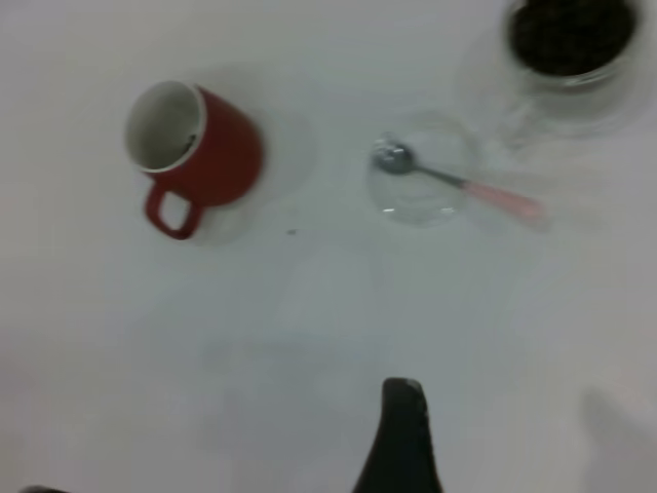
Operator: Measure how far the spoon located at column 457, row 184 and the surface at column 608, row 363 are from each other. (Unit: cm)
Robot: About 16.3 centimeters
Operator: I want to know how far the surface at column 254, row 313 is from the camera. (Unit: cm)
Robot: About 52.1 centimeters
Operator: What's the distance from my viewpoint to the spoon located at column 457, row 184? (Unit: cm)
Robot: About 47.6 centimeters
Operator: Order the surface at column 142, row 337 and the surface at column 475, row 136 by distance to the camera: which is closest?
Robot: The surface at column 475, row 136
